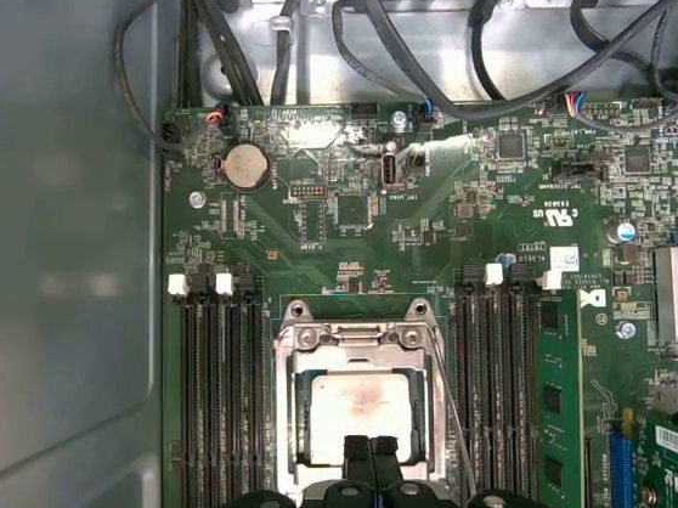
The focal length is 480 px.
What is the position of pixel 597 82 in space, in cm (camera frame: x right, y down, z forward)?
(12.7, -8.4, 23.6)

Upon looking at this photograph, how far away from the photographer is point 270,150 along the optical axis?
22.7cm

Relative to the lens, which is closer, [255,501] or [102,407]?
[255,501]

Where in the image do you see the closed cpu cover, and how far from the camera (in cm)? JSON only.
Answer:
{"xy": [289, 400], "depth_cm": 21.4}

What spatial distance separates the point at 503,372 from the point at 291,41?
7.50 inches

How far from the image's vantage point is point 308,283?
8.69 inches

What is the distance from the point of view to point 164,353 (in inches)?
8.58

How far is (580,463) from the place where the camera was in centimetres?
17.7

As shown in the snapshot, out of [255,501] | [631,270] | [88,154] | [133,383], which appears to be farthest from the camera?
[631,270]

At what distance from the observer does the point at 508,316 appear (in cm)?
21.3

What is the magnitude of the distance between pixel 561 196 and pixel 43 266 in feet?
0.681

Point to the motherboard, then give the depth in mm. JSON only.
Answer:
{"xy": [325, 230], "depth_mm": 223}

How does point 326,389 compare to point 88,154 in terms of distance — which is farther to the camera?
point 326,389

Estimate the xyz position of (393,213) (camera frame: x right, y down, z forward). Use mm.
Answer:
(25, -19, 222)

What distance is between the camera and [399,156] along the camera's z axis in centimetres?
22.5

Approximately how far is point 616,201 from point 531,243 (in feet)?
0.145

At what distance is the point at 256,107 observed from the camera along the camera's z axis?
0.230 metres

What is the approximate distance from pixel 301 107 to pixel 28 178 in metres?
0.124

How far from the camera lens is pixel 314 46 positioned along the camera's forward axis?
24.6 cm
